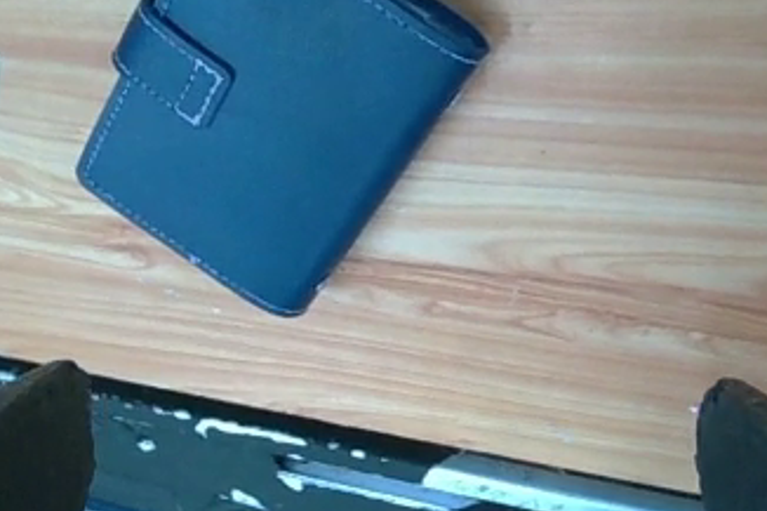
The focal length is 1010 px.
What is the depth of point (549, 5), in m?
0.241
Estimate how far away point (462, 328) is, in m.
0.301
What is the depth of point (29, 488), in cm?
12.4
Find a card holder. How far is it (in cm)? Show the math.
Position in the image: (292, 62)
Endpoints: (135, 12), (391, 183)
Size in the image = √((391 - 135)² + (183 - 12)²) = 308 px
Physical size ≈ 7.7 cm
Depth = focal length × physical size / size in the image = 1010 × 7.7 / 308 = 25.2 cm
